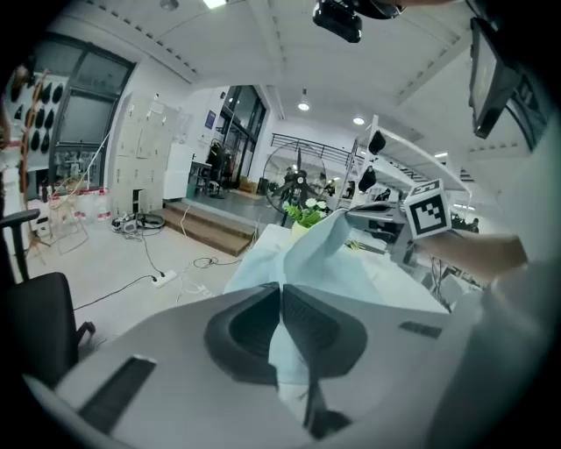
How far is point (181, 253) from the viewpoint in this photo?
4.062 feet

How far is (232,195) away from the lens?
3983 millimetres

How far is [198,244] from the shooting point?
4.999 feet

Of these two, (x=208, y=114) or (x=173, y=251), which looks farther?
(x=208, y=114)

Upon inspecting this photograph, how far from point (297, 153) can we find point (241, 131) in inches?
182.01

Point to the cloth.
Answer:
(307, 255)

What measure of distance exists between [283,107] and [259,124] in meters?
1.58

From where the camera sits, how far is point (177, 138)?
1745 millimetres

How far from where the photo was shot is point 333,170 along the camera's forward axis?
6521mm

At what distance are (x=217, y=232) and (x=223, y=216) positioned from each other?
0.48 m

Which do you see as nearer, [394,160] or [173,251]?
[173,251]

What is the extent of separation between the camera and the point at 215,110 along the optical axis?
103.29 inches

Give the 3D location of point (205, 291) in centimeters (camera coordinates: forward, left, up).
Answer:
(92.7, 61.3, -58.3)

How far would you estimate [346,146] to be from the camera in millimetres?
6014

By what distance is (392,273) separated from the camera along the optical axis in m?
0.44

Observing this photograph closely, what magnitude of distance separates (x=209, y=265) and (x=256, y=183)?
5.18 meters

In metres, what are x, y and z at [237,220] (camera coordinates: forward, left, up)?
(2.175, 0.730, 0.004)

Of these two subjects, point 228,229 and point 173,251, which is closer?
point 173,251
